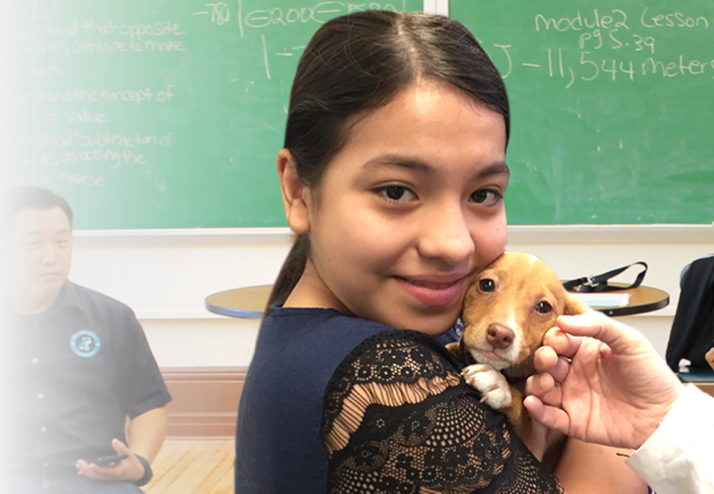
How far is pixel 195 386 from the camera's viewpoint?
376 centimetres

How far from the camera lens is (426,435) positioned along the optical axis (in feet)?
2.25

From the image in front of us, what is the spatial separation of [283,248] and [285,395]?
9.62 ft

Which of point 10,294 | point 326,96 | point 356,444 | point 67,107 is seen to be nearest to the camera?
point 356,444

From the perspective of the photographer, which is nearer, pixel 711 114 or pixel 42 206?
pixel 42 206

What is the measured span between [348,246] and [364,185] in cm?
7

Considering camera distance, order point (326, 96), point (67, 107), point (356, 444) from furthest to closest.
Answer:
point (67, 107), point (326, 96), point (356, 444)

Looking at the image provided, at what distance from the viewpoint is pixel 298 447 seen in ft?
2.32

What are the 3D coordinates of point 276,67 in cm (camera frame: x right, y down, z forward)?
(-42, -93, 362)

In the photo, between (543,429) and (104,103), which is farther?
(104,103)

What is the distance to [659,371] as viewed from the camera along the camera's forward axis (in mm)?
877

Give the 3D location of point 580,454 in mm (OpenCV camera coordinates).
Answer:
(294, 273, 914)

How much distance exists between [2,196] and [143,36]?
1.37m

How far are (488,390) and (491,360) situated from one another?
94 mm

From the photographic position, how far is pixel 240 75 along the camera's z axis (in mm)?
3613

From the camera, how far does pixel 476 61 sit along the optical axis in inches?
32.3

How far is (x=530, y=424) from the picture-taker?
3.00ft

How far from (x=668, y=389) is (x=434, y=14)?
557mm

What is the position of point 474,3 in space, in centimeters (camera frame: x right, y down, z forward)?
(60, -125, 356)

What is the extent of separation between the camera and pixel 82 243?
359 centimetres

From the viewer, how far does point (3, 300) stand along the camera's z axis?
2.38 m

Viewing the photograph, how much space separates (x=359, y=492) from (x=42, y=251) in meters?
2.11

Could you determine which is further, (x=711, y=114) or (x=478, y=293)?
(x=711, y=114)
